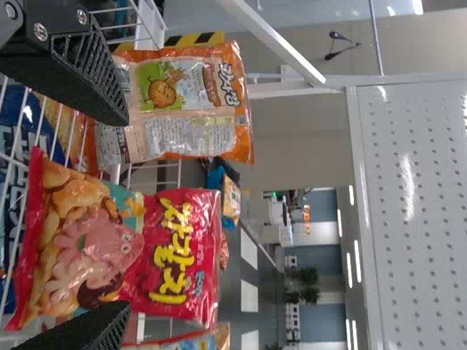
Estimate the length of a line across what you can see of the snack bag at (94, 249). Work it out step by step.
True span ≈ 20.9 cm
Edges: (25, 239), (217, 267)
Span in pixels = sqrt((217 - 25)^2 + (267 - 239)^2) = 194 px
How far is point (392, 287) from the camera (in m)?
0.419
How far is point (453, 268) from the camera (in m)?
0.416
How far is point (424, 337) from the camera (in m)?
0.396
